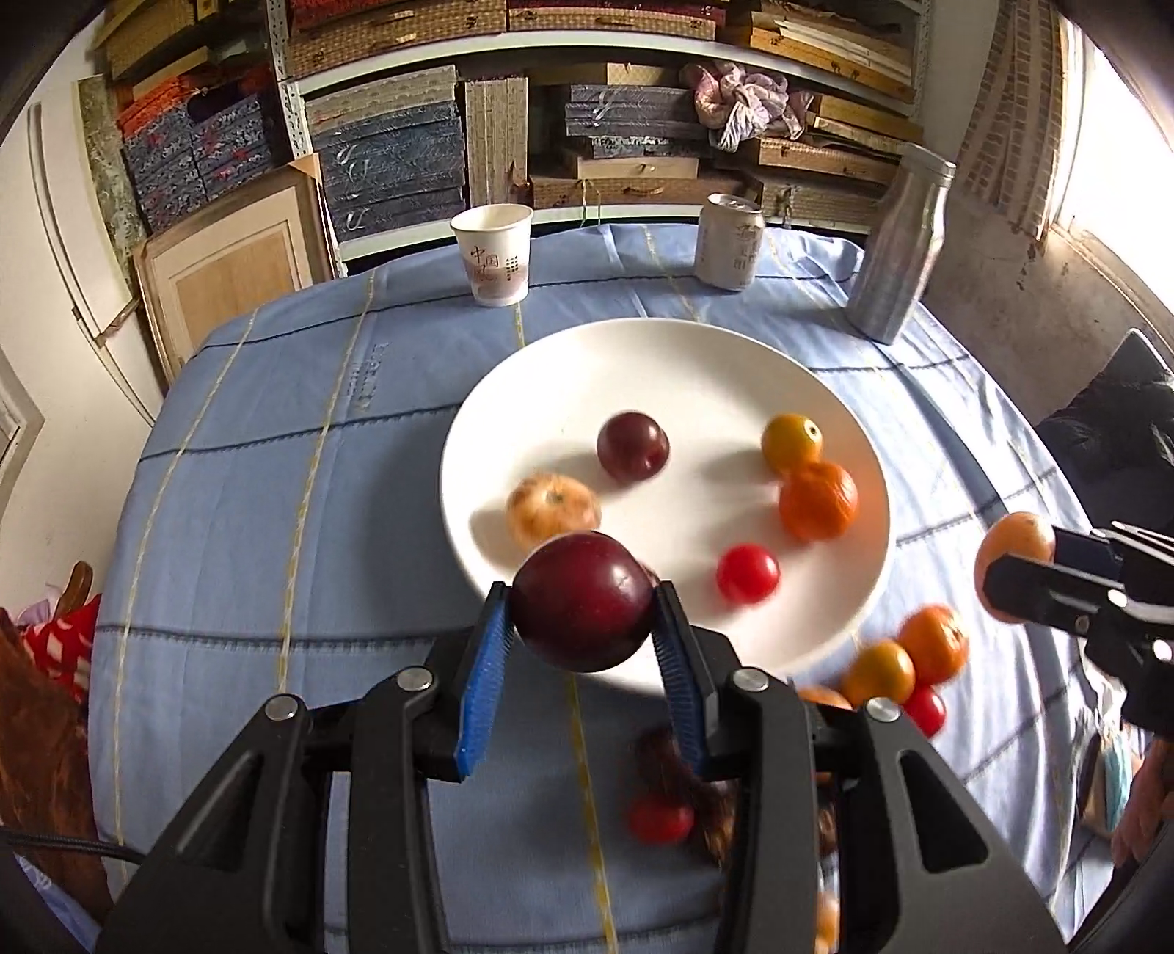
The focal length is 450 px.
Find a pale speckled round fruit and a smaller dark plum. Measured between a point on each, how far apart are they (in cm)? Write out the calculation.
Pale speckled round fruit: pixel (552, 507), depth ~ 20.8 cm
Smaller dark plum: pixel (633, 446), depth ~ 23.4 cm
Gap across the image ~ 5.0 cm
Depth gap = 23.4 - 20.8 = 2.6 cm
Straight-line distance = sqrt(gap across the image**2 + depth gap**2) = sqrt(5.0**2 + 2.6**2) = 5.6 cm
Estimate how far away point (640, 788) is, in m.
0.167
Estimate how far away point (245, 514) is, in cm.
25.0
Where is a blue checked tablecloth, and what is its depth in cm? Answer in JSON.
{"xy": [294, 478], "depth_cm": 27.1}
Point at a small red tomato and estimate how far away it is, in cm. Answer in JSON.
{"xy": [747, 574], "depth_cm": 19.4}
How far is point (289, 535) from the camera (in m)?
0.243
